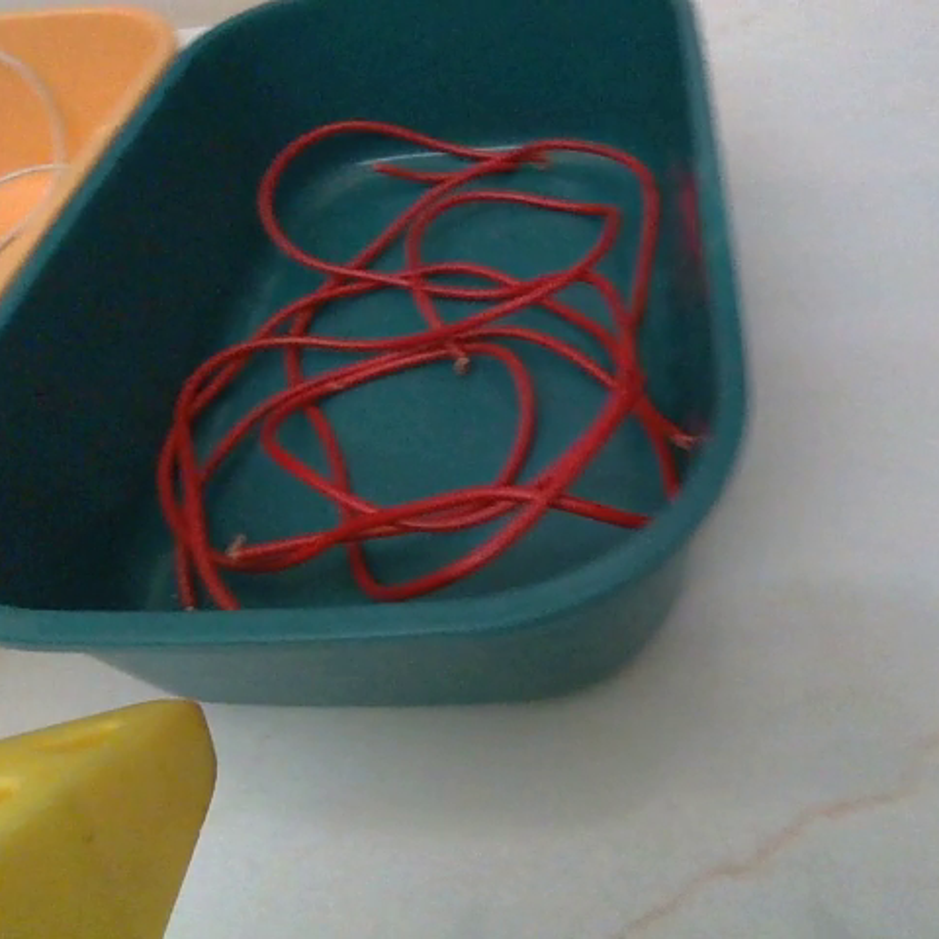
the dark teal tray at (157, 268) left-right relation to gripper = left
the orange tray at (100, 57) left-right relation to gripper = left
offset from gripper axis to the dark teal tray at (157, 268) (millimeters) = 124 left, 26 up
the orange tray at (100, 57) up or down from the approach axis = up
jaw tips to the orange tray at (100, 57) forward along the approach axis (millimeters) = 249
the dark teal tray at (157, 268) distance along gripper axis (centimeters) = 15.0
